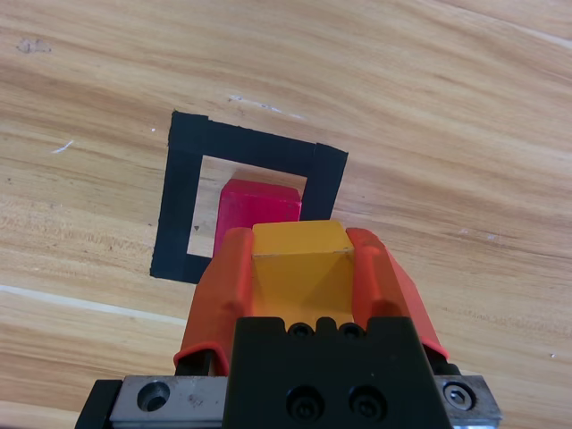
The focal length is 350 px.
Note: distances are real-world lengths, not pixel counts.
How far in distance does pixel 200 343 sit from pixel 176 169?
0.137m

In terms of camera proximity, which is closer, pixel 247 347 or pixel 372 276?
pixel 247 347

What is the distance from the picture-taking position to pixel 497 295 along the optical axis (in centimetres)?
23.5

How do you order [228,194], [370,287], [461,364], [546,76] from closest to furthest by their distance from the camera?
[370,287] → [228,194] → [546,76] → [461,364]

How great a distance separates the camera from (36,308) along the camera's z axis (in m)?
0.226

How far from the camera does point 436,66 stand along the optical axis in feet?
0.634

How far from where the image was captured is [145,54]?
0.613 feet

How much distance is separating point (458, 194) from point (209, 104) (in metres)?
0.158

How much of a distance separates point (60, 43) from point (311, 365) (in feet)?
0.687

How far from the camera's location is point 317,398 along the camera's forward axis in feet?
0.217

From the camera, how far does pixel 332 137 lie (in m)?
0.202

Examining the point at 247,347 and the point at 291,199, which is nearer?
the point at 247,347

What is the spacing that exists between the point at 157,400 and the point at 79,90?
0.180 metres

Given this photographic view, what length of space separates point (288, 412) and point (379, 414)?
17 mm

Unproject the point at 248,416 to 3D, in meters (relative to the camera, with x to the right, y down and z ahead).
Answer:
(-0.007, 0.035, 0.062)

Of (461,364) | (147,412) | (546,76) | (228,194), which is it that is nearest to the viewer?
(147,412)

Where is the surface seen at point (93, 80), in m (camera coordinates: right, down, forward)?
(-0.105, -0.077, 0.190)

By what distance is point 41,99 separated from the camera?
191mm

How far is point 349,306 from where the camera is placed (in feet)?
0.442

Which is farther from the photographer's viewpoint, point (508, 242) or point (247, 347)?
point (508, 242)

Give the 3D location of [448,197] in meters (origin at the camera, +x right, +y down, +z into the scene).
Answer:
(0.100, -0.015, 0.215)

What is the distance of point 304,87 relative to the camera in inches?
7.65

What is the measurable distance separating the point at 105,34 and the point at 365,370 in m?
0.205
